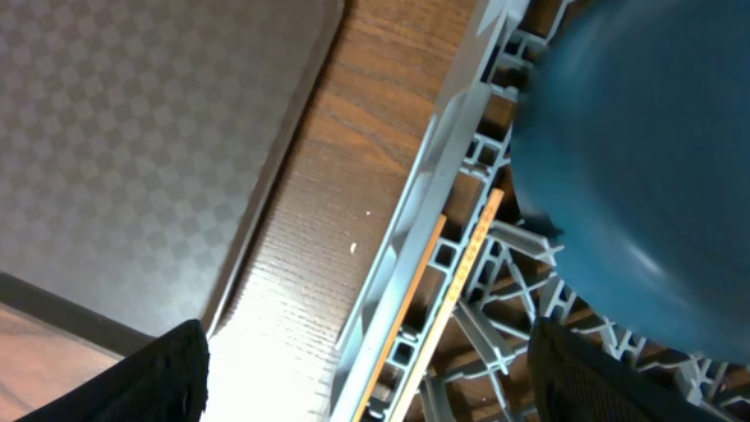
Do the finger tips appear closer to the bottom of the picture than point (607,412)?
No.

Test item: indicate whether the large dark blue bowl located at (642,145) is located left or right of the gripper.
It's right for the large dark blue bowl.

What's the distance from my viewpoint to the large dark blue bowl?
Maybe 16.6cm.

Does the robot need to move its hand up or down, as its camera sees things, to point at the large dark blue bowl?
Up, in the image.

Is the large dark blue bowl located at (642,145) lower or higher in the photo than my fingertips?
The large dark blue bowl located at (642,145) is higher in the photo.

